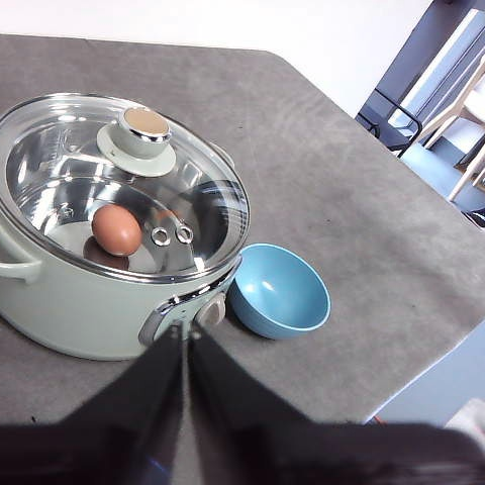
Query: Is it false that the lid sits left of the photo's centre?
Result: no
Query: If the camera image were accidentally flipped horizontally twice, which side of the gripper would the lid be on, right or left?
Result: left
